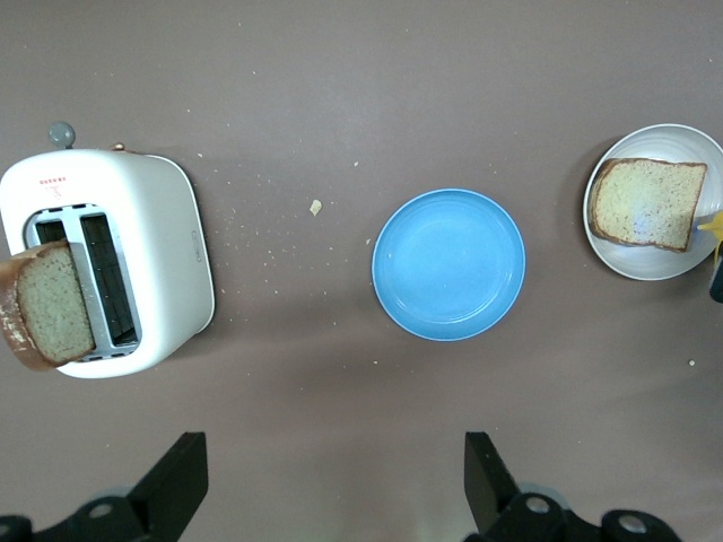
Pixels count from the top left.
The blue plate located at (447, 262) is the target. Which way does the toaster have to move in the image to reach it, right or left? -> right
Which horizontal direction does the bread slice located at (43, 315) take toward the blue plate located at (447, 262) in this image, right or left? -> right
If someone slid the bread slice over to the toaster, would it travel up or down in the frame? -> up
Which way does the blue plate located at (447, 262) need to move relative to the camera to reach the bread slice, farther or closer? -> closer
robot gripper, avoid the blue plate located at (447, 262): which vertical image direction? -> down
